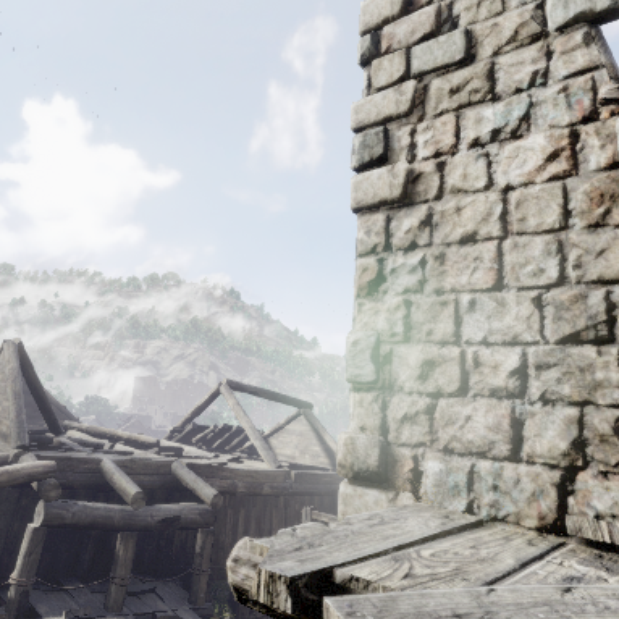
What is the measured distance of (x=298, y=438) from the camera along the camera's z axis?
25598mm

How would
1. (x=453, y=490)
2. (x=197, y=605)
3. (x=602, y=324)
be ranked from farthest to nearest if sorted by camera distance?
1. (x=197, y=605)
2. (x=453, y=490)
3. (x=602, y=324)

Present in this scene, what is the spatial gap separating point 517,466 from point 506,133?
8.48 ft

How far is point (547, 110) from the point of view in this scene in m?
4.29

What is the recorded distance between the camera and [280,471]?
18.8m

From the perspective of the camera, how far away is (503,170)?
4.39 meters

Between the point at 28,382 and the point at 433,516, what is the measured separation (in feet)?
59.0

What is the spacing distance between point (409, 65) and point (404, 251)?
1886 millimetres

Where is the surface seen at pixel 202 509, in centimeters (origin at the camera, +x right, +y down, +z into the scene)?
(-292, 527, 1385)

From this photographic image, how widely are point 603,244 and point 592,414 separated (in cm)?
116

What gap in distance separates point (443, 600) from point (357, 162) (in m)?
4.01

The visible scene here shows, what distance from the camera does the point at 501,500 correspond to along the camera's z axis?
3961 millimetres

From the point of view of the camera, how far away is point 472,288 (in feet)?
14.3

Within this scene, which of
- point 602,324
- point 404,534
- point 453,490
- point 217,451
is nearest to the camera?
point 404,534

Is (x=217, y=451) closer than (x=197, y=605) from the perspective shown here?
No

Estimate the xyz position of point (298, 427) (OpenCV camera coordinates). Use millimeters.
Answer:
(-756, 5643, 25815)

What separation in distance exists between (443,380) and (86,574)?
520 inches

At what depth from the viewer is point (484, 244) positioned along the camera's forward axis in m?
4.36

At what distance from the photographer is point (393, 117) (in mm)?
5032

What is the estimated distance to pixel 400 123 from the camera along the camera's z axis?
501cm

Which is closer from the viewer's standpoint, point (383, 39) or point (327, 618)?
point (327, 618)

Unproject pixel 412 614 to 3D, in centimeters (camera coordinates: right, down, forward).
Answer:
(31, 98, 183)

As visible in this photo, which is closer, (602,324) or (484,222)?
(602,324)
